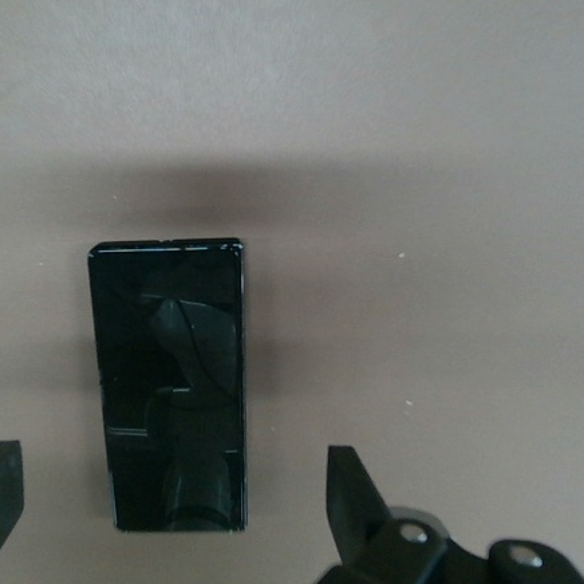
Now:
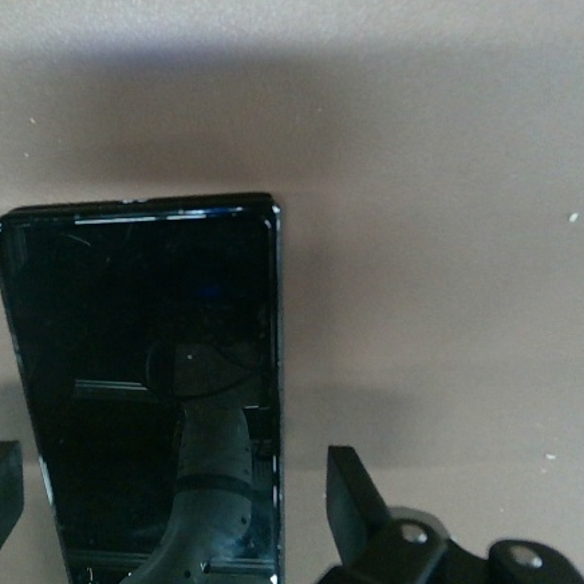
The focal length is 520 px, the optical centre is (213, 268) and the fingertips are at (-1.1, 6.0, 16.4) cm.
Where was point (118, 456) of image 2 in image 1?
[149, 389]
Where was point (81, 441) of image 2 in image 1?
[127, 378]
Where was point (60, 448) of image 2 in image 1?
[114, 383]
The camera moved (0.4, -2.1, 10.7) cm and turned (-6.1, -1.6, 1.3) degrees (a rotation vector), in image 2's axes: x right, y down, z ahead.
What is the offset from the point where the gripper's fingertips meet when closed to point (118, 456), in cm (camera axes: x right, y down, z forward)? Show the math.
Same point in image 1: (149, 389)
Lens distortion: small
With the camera's turn undone = (149, 389) rotated by (6.1, 1.6, -1.3) degrees = (167, 333)
Disparity in y = 333 - 456 = -123 px
Pixels from centre = 333 - 268 = 65 px
Depth = (focal length * move down - pixels from centre * move ahead) / disparity = (520 * (-2.1) - 65 * 10.7) / (-123) = (-1092 - 695.5) / (-123) = -1787.5 / (-123) = 14.5 cm
Right of the camera = (x - centre x) * depth / focal length = (118 - 213) * 14.5 / 520 = -2.6 cm
Down from the camera = (y - centre y) * depth / focal length = (456 - 268) * 14.5 / 520 = 5.2 cm
From the fingertips = (right, down, depth) - fingertips = (-2.6, 5.2, 14.5) - (-1.1, 6.0, 16.4) = (-1.5, -0.8, -1.9) cm
Between the fingers? yes
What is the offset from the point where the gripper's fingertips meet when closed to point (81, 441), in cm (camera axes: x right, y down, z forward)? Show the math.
Same point in image 1: (127, 378)
Lens distortion: small
With the camera's turn undone = (127, 378) rotated by (6.1, 1.6, -1.3) degrees = (145, 323)
Disparity in y = 323 - 441 = -118 px
Pixels from centre = 323 - 268 = 55 px
Depth = (focal length * move down - pixels from centre * move ahead) / disparity = (520 * (-2.1) - 55 * 10.7) / (-118) = (-1092 - 588.5) / (-118) = -1680.5 / (-118) = 14.2 cm
Right of the camera = (x - centre x) * depth / focal length = (81 - 213) * 14.2 / 520 = -3.6 cm
Down from the camera = (y - centre y) * depth / focal length = (441 - 268) * 14.2 / 520 = 4.7 cm
From the fingertips = (right, down, depth) - fingertips = (-3.6, 4.7, 14.2) - (-1.1, 6.0, 16.4) = (-2.5, -1.3, -2.2) cm
Between the fingers? maybe
